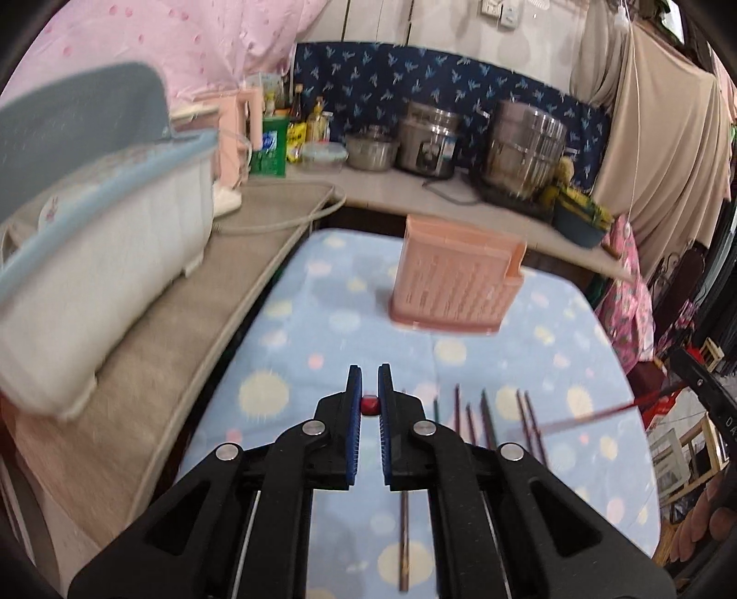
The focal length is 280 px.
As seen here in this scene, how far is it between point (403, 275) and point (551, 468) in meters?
0.328

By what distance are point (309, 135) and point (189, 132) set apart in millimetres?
722

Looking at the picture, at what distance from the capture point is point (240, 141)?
0.539 metres

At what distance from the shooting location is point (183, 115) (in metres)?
0.329

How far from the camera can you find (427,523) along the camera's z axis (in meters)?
0.211

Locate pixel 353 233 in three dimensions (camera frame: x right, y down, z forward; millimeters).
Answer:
(-36, -144, 615)

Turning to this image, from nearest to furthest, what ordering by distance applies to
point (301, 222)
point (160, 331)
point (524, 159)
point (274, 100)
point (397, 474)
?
point (397, 474), point (160, 331), point (301, 222), point (524, 159), point (274, 100)

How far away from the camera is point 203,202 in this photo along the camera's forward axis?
0.985 ft

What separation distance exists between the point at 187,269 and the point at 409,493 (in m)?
0.393

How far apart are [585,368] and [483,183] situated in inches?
28.27

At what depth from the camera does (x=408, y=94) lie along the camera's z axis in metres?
0.939

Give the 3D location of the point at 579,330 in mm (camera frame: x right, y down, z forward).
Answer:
(428, 65, 461)

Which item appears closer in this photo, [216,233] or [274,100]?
[216,233]

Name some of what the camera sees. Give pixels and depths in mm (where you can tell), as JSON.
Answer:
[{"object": "red chopstick", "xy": [370, 404]}, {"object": "wooden ledge", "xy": [184, 346], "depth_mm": 259}]

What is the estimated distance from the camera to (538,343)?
42.0 centimetres

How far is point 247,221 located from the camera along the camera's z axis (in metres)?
0.475

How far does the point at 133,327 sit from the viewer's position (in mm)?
256

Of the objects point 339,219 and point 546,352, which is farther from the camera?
point 339,219
